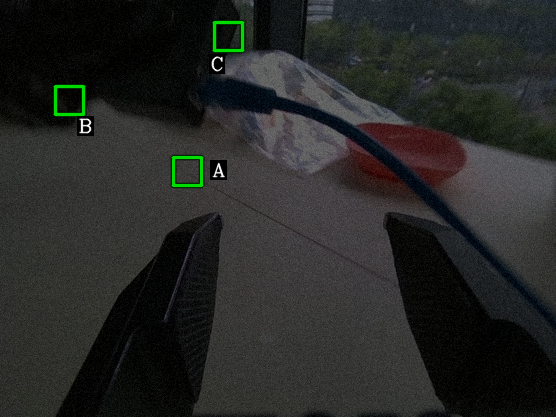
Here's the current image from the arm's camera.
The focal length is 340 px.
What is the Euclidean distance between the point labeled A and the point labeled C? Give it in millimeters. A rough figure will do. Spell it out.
Two hundred ninety-nine millimetres
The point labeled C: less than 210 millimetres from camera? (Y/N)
Y
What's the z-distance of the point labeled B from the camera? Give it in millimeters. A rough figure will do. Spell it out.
One hundred thirty-one millimetres
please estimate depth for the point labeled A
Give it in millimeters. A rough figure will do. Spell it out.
Four hundred twenty-seven millimetres
